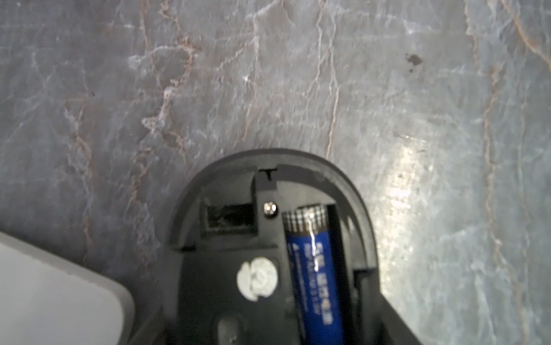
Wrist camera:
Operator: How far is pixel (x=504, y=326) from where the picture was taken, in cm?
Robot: ~10.3 cm
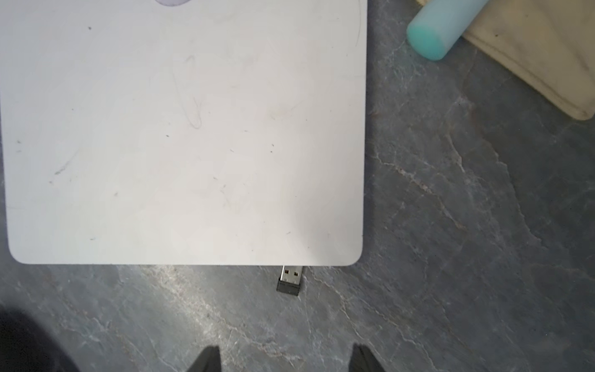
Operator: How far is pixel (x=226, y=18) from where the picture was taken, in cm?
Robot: ~16.3 cm
